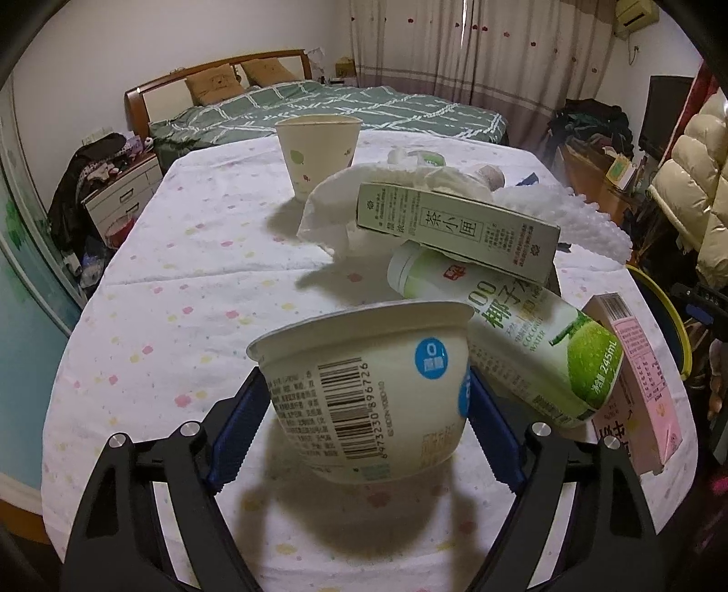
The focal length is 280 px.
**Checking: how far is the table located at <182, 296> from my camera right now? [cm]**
It's roughly 19.1 centimetres from the lens.

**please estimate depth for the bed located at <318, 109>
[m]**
It's about 1.371 metres away.

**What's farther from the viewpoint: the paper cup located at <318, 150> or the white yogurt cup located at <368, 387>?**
The paper cup is further away.

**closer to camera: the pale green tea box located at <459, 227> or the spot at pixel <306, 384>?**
Pretty sure it's the spot at pixel <306, 384>.

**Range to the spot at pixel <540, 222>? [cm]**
11.1 centimetres, roughly.

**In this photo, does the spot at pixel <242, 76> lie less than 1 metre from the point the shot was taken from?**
no

